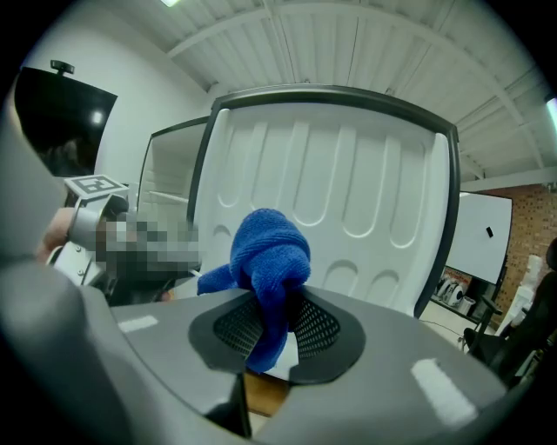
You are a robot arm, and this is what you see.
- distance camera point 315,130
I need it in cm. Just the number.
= 16.1
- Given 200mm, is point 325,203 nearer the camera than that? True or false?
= true
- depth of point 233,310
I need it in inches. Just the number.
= 2.4
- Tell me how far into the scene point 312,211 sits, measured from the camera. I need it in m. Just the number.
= 0.170
